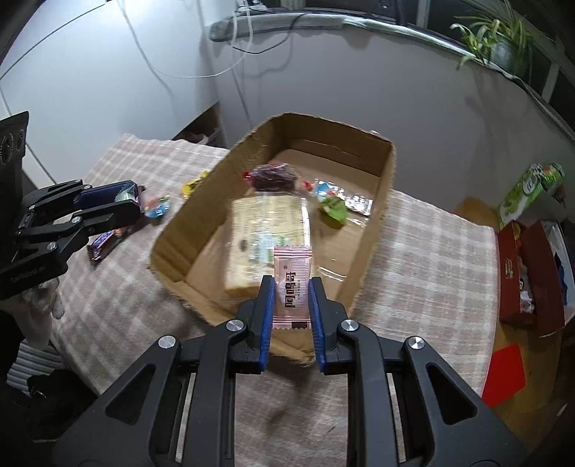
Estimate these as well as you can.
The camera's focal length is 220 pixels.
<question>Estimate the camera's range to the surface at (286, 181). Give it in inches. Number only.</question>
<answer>9.2</answer>
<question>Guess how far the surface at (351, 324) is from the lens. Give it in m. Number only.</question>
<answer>0.079</answer>
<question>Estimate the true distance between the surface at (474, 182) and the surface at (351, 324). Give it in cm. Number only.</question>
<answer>73.5</answer>
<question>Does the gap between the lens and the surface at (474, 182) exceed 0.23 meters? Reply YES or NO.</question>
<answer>YES</answer>
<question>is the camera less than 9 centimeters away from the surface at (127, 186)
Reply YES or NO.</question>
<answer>NO</answer>
